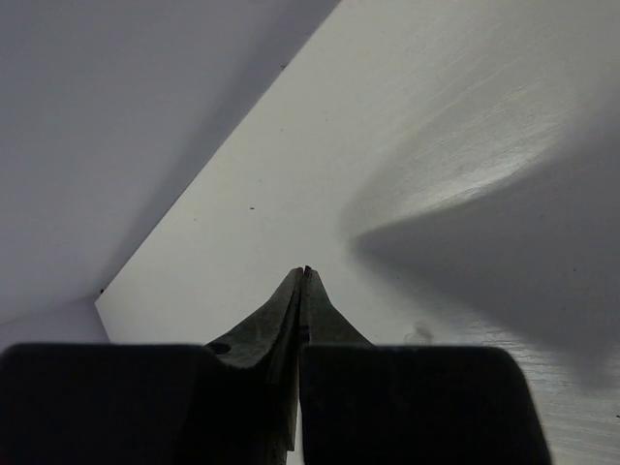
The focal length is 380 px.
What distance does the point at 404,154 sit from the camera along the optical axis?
0.125m

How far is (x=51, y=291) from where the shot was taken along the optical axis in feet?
1.777

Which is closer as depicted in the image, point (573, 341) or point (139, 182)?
point (573, 341)

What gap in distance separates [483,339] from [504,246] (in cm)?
3.4

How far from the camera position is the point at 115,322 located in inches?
24.74

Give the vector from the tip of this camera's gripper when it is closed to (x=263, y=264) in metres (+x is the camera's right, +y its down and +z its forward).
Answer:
(-0.025, 0.001, 0.065)

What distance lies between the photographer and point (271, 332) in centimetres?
8.4

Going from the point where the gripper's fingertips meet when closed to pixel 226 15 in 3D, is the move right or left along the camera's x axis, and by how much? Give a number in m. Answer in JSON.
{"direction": "left", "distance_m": 0.029}

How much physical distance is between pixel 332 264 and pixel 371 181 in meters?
0.047

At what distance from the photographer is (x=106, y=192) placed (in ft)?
0.872

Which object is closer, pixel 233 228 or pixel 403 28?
pixel 403 28

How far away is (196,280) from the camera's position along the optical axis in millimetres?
299

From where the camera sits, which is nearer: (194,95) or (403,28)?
(403,28)

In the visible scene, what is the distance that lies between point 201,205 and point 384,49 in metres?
0.169

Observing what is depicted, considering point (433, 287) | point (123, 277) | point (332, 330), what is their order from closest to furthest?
point (332, 330)
point (433, 287)
point (123, 277)

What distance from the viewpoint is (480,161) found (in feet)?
0.352

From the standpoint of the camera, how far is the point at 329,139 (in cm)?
14.8

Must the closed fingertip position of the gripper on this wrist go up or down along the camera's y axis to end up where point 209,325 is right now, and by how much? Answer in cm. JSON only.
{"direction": "down", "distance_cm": 5.8}

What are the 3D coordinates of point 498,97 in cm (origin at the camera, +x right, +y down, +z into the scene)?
(4.7, -3.5, 9.9)

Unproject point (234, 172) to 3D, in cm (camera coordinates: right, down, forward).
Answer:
(-4.5, -3.1, 20.8)

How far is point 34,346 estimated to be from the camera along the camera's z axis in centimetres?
3.4

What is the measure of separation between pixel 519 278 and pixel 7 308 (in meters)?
0.662

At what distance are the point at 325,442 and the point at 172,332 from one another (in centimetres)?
40.1

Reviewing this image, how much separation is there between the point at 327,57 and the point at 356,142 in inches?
1.28

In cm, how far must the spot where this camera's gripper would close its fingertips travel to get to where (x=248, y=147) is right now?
7.9

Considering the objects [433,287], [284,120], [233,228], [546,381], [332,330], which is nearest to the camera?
[332,330]

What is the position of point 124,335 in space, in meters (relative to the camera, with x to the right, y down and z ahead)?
(-0.308, 0.167, 0.602)
